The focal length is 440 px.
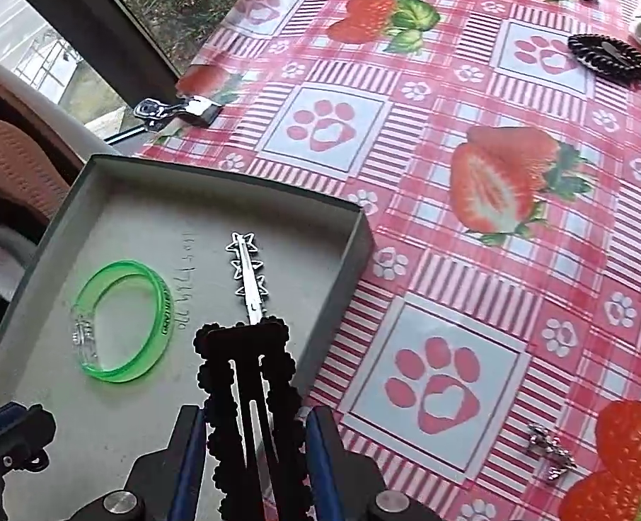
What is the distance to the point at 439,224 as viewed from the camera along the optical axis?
0.232 metres

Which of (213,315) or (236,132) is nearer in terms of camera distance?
(213,315)

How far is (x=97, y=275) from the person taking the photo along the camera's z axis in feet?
0.835

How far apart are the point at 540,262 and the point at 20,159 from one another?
1.780 feet

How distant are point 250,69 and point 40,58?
3.541 m

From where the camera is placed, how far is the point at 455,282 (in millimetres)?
215

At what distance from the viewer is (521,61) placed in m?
0.264

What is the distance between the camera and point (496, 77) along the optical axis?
263 millimetres

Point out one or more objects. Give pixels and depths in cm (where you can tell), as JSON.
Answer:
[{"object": "strawberry tablecloth", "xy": [477, 126], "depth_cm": 25.0}, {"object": "black hair clip", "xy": [611, 54]}, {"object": "black beaded snap clip", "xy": [257, 451]}]

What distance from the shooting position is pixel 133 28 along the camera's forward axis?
2.094 feet

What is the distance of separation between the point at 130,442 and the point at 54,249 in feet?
0.495

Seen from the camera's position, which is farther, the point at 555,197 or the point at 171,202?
the point at 171,202

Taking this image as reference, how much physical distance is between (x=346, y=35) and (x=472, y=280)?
0.719 ft

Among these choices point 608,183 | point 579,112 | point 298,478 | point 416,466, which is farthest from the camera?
point 579,112

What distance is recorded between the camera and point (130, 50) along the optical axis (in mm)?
632

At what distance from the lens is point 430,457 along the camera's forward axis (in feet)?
0.602

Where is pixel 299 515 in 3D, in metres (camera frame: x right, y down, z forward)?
(-0.004, 0.073, 0.110)

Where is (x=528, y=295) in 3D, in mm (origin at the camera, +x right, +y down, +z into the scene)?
(106, 15, 202)
